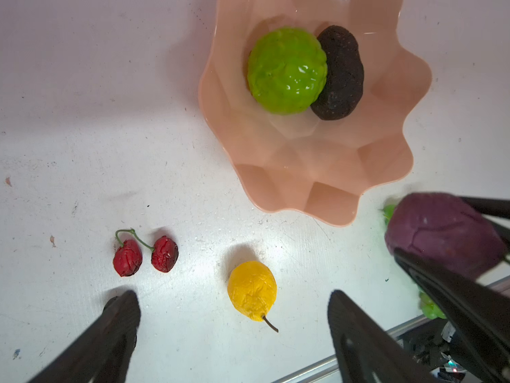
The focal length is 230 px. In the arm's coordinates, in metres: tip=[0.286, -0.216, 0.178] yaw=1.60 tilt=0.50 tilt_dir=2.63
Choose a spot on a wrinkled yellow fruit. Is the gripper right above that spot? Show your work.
Wrinkled yellow fruit: pixel (252, 283)
Going straight down, the gripper lands at: (187, 217)
Error right in the image ~ 0.062 m
Error up in the image ~ -0.059 m
Image right, in the arm's axes = (cos(yaw), sin(yaw)) = (cos(1.60), sin(1.60)) = (-0.029, 1.000)
Image up, in the arm's axes = (-sin(yaw), cos(yaw)) = (-1.000, -0.029)
Move = error right * image right + error up * image up = 0.062 * (-0.029, 1.000) + (-0.059) * (-1.000, -0.029) = (0.057, 0.064) m
Target = tip + move = (0.286, -0.216) + (0.057, 0.064) = (0.343, -0.152) m
Distance to move = sqrt(0.057**2 + 0.064**2) = 0.086 m
Lined up (within 0.02 m)? 0.086 >= 0.02, so no
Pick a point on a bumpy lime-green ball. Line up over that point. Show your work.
Bumpy lime-green ball: pixel (286, 67)
Going straight down, the gripper lands at: (187, 217)
Error right in the image ~ 0.078 m
Error up in the image ~ 0.134 m
Image right, in the arm's axes = (cos(yaw), sin(yaw)) = (cos(1.60), sin(1.60)) = (-0.029, 1.000)
Image up, in the arm's axes = (-sin(yaw), cos(yaw)) = (-1.000, -0.029)
Move = error right * image right + error up * image up = 0.078 * (-0.029, 1.000) + 0.134 * (-1.000, -0.029) = (-0.136, 0.074) m
Target = tip + move = (0.286, -0.216) + (-0.136, 0.074) = (0.150, -0.142) m
Distance to move = sqrt((-0.136)**2 + 0.074**2) = 0.155 m
Lined up already (within 0.02 m)? 0.155 >= 0.02, so no
